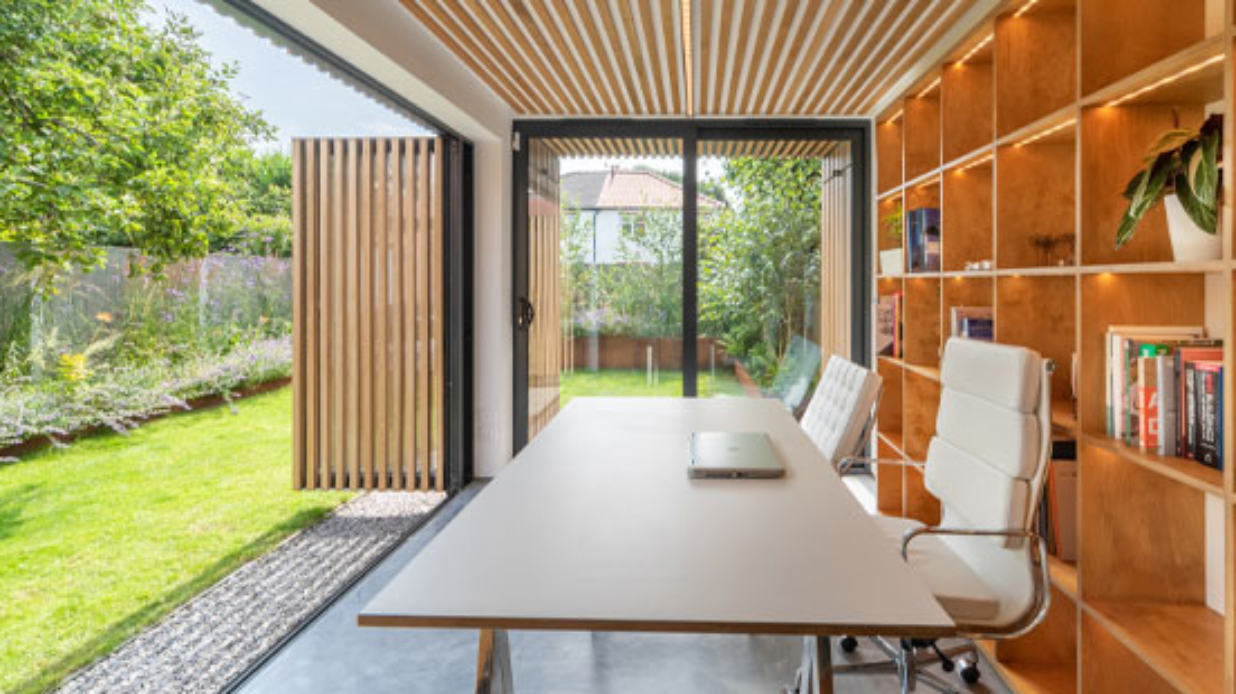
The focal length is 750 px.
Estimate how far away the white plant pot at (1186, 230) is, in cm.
185.2
